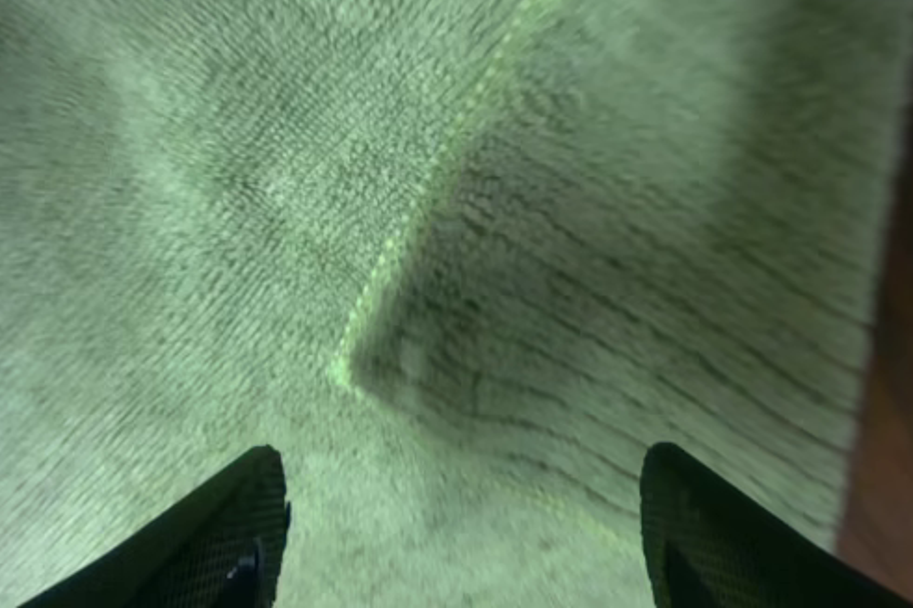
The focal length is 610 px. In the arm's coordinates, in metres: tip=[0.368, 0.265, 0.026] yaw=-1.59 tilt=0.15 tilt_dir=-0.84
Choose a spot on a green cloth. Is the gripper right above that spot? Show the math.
Green cloth: at (400, 207)
Spot straight below the gripper: (438, 383)
Error right in the picture ≈ -0.007 m
Error up in the picture ≈ 0.039 m
Picture right, in the arm's axes = (cos(yaw), sin(yaw)) = (cos(-1.59), sin(-1.59)) = (-0.019, -1.000)
Picture up, in the arm's axes = (-sin(yaw), cos(yaw)) = (1.000, -0.019)
Move = error right * picture right + error up * picture up = -0.007 * (-0.019, -1.000) + 0.039 * (1.000, -0.019) = (0.039, 0.006) m
Target = tip + move = (0.368, 0.265) + (0.039, 0.006) = (0.407, 0.271) m
Length of the move = sqrt(0.039^2 + 0.006^2) = 0.039 m
Lined up (within 0.02 m)? 0.039 >= 0.02, so no
